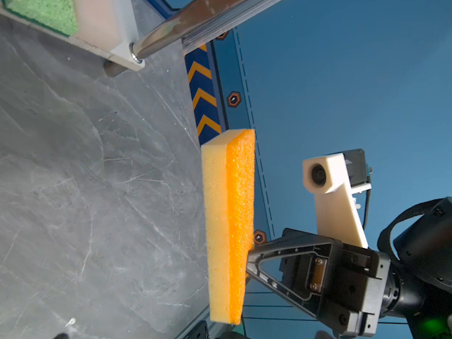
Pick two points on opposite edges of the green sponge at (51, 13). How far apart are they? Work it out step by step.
Actual size ≈ 6.4 cm
Edge pixels: (13, 13), (75, 13)
Size in the image = 75 - 13 = 62 px
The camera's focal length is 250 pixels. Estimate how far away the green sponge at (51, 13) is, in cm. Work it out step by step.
Distance = focal length · actual size / size in the image = 250 · 6.4 / 62 = 25.8 cm
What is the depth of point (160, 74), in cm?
59.3
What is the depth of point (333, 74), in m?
0.62
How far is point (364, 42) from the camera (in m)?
0.58
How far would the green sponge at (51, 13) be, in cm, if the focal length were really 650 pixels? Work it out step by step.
Distance = focal length · actual size / size in the image = 650 · 6.4 / 62 = 67.1 cm
